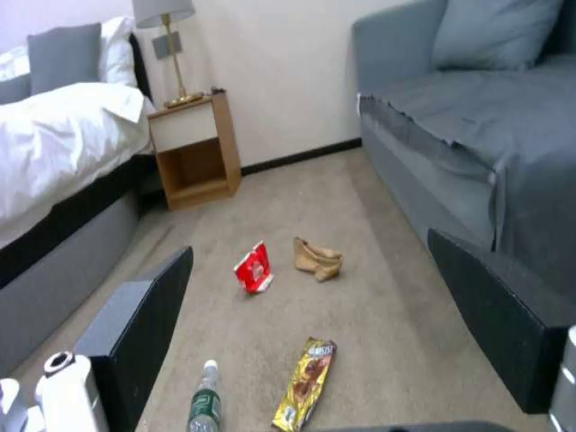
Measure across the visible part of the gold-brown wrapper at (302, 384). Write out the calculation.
Actual size ≈ 6.8 cm
Edges: (291, 379), (321, 392)
Size in the image = √((321 − 291)² + (392 − 379)²) = 33 px
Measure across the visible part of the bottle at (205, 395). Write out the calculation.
Actual size ≈ 4.9 cm
Edges: (193, 395), (219, 396)
Size in the image = √((219 − 193)² + (396 − 395)²) = 26 px
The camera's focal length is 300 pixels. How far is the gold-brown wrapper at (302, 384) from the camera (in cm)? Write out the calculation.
Distance from the camera = focal length × actual size ÷ size in the image = 300 × 6.8 ÷ 33 = 61.8 cm
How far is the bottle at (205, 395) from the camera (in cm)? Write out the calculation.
Distance from the camera = focal length × actual size ÷ size in the image = 300 × 4.9 ÷ 26 = 56.5 cm
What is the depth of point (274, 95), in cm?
188.4
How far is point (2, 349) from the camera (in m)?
0.852
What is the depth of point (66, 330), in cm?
98.0
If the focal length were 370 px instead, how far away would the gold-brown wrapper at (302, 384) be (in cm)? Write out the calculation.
Distance from the camera = focal length × actual size ÷ size in the image = 370 × 6.8 ÷ 33 = 76.2 cm
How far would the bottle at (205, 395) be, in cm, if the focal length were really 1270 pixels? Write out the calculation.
Distance from the camera = focal length × actual size ÷ size in the image = 1270 × 4.9 ÷ 26 = 239.3 cm
